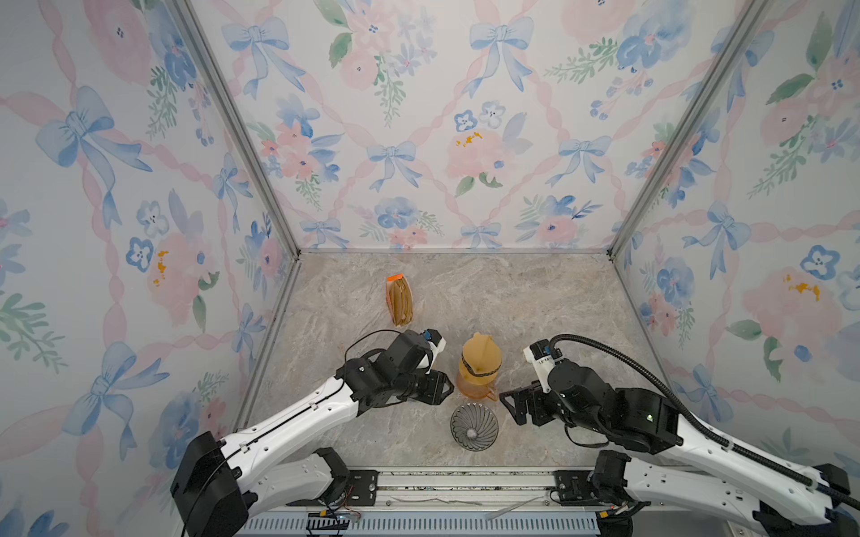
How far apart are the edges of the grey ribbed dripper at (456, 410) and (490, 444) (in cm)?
10.5
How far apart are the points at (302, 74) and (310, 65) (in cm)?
3.1
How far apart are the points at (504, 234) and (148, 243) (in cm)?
101.2
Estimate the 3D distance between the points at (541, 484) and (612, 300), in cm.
63.3
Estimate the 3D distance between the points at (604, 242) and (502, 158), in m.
0.556
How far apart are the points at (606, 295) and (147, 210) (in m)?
1.233
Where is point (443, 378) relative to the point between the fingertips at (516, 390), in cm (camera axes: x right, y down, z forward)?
-15.6, -3.2, -2.2
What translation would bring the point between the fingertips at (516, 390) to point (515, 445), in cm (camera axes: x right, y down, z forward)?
2.4, 16.8, 10.8
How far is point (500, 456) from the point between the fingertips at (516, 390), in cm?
21.0
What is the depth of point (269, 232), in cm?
112.5
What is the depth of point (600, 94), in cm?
87.5
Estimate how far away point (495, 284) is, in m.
1.154
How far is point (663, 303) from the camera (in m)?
1.026
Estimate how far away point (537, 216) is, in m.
1.180
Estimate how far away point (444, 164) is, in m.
1.028
